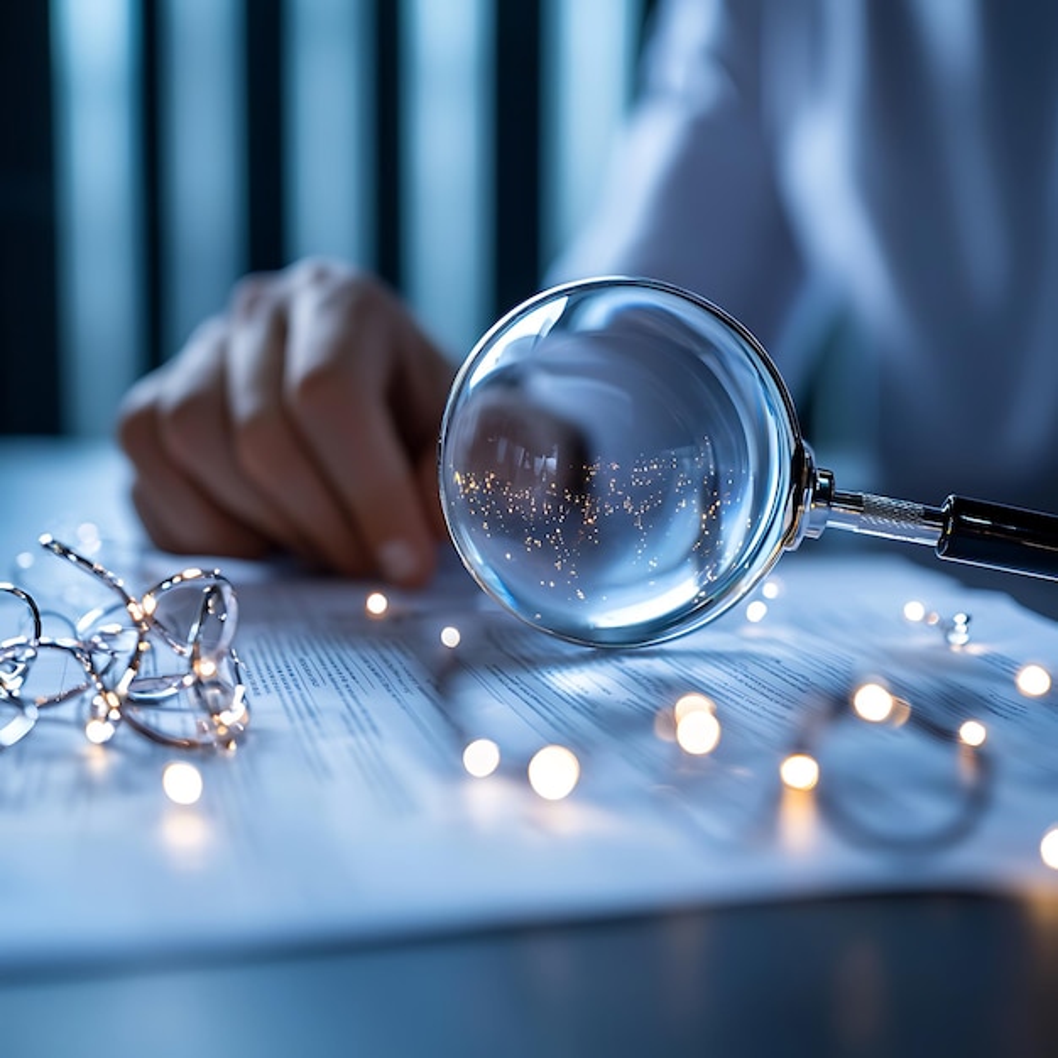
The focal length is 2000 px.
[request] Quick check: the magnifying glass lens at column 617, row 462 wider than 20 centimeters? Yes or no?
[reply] No.
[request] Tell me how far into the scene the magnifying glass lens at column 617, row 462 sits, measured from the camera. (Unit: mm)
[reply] About 407 millimeters.
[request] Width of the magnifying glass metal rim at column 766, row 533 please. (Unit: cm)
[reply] About 7.6 centimeters.
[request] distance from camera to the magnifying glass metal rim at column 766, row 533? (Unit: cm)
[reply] About 41.0 centimeters.
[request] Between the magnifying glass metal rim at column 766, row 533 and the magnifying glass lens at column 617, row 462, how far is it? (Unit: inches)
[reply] About 1.3 inches.
